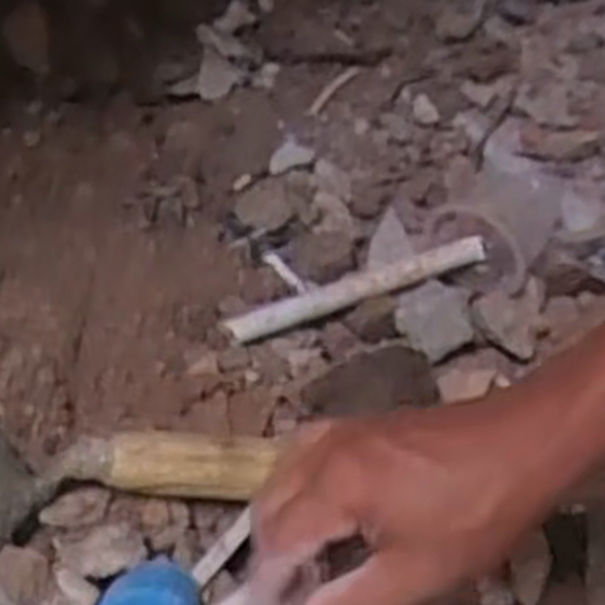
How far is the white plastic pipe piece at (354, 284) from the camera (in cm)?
69.5
